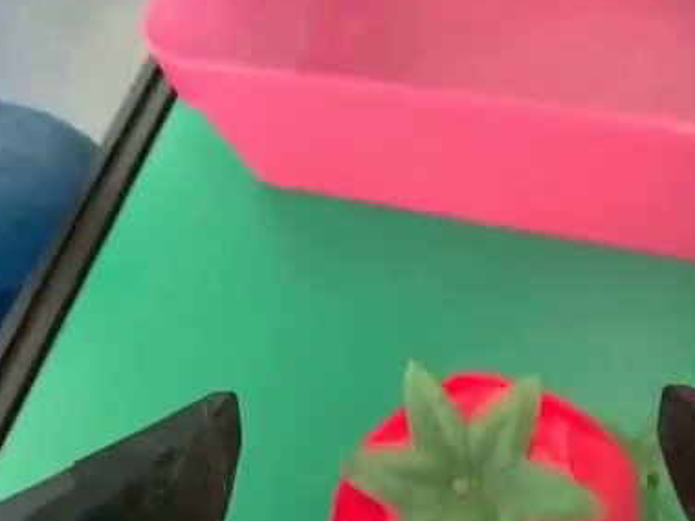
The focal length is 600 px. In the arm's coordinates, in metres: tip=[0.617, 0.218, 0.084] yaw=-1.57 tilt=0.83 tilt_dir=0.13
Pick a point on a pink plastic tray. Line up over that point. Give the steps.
Pink plastic tray: at (567, 158)
Spot straight below the gripper: (441, 435)
Gap right in the picture ≈ 0.034 m
Gap up in the picture ≈ 0.074 m
Picture right, in the arm's axes = (cos(yaw), sin(yaw)) = (cos(-1.57), sin(-1.57)) = (0.001, -1.000)
Picture up, in the arm's axes = (-sin(yaw), cos(yaw)) = (1.000, 0.001)
Move = gap right · picture right + gap up · picture up = 0.034 · (0.001, -1.000) + 0.074 · (1.000, 0.001) = (0.074, -0.034) m
New position = tip + move = (0.617, 0.218) + (0.074, -0.034) = (0.691, 0.184) m
Distance to move = √(0.074² + (-0.034)²) = 0.081 m
Lined up already (within 0.02 m)? 0.081 ≥ 0.02, so no
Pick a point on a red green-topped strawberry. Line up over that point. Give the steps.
Red green-topped strawberry: at (479, 510)
Spot straight below the gripper: (441, 435)
Gap right in the picture ≈ 0.006 m
Gap up in the picture ≈ -0.014 m
Picture right, in the arm's axes = (cos(yaw), sin(yaw)) = (cos(-1.57), sin(-1.57)) = (0.001, -1.000)
Picture up, in the arm's axes = (-sin(yaw), cos(yaw)) = (1.000, 0.001)
Move = gap right · picture right + gap up · picture up = 0.006 · (0.001, -1.000) + (-0.014) · (1.000, 0.001) = (-0.014, -0.006) m
New position = tip + move = (0.617, 0.218) + (-0.014, -0.006) = (0.603, 0.212) m
Distance to move = √((-0.014)² + (-0.006)²) = 0.015 m
Lined up already (within 0.02 m)? 0.015 < 0.02, so yes
